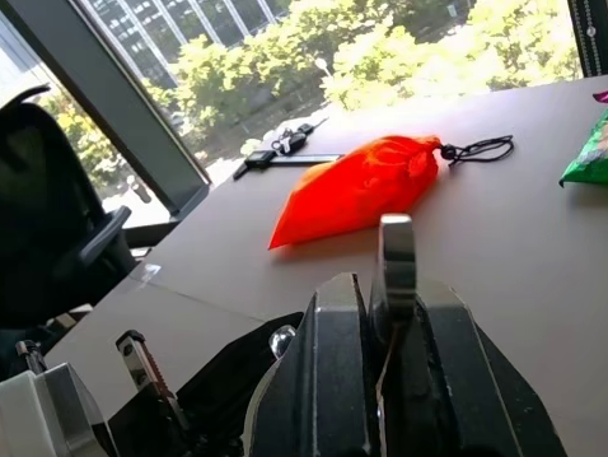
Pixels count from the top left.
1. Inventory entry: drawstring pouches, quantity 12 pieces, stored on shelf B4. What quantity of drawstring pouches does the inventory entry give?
The entry gives a quantity of 12 pieces.
2. Distance of the orange pouch located at <356, 189> from the lens (m)?
0.516 metres
3. Looking at this photo, what's the depth of the point located at <396, 257> (m)?
0.068 metres
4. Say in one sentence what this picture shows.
A dark gripper reaches over a pale table by a window, with a bright orange drawstring pouch lying in front of it.
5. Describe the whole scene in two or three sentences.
A pale table stands beside large windows that look out on sunlit trees and a building. On it are a bright orange drawstring pouch, some dark items near the window and part of a green packet at the right edge. A dark gripper fills the bottom of the view, and a black office chair is at the left.
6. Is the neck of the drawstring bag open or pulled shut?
The neck of the bag is pulled shut.
